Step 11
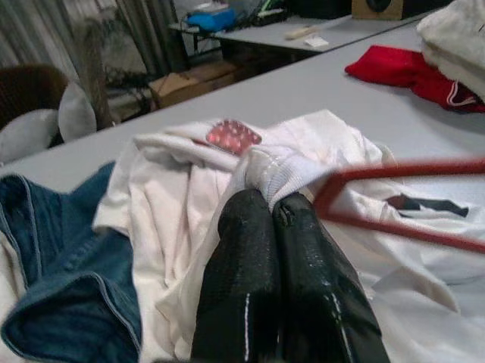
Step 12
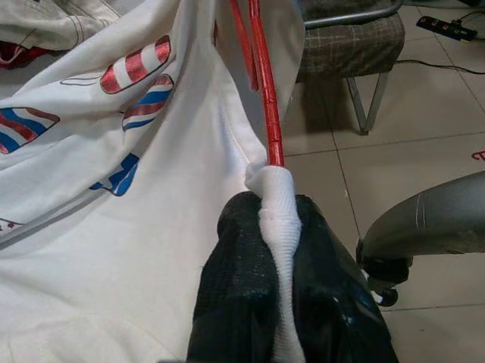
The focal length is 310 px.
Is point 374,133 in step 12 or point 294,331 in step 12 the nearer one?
point 294,331 in step 12
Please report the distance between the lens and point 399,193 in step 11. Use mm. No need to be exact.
274mm
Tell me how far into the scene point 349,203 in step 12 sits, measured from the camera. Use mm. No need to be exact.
1002mm
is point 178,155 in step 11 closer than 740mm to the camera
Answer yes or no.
yes
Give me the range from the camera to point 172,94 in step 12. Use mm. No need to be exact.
187mm
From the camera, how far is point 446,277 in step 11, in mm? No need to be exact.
235mm
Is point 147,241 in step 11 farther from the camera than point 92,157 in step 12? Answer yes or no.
yes
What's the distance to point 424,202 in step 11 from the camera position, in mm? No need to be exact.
271mm
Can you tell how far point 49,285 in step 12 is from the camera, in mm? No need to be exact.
179mm
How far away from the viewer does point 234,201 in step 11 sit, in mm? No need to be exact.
83mm
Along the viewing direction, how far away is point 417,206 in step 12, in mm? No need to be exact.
431mm
